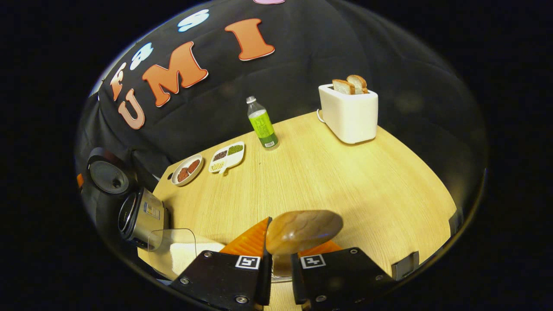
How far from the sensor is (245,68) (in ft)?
1.550

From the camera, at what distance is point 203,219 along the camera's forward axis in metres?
0.317

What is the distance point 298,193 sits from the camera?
0.301 m

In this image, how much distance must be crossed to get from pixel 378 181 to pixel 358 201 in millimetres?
73

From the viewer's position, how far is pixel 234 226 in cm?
27.5

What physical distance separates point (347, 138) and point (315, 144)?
10.9cm

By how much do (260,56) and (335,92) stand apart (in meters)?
0.402

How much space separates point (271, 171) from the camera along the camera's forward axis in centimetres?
39.3

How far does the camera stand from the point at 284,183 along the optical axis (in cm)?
34.0

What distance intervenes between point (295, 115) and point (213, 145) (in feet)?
1.602

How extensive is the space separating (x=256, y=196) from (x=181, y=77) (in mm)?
689

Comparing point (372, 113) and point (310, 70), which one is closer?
point (372, 113)

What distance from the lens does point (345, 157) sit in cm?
33.6

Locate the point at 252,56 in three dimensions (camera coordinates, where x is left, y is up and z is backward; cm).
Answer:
(11.0, 50.2, -43.6)

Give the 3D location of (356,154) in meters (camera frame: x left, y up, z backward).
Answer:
(-0.209, 0.011, -0.328)

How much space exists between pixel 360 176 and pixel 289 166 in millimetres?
196

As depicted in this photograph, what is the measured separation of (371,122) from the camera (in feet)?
0.964

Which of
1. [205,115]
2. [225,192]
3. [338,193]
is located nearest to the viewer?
[338,193]

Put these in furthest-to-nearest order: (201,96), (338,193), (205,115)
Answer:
(205,115) > (201,96) > (338,193)

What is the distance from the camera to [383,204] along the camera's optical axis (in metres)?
0.199

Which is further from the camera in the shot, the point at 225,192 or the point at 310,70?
the point at 310,70

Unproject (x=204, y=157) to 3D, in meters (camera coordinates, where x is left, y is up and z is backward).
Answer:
(0.379, 0.008, -0.634)

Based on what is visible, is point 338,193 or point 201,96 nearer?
point 338,193
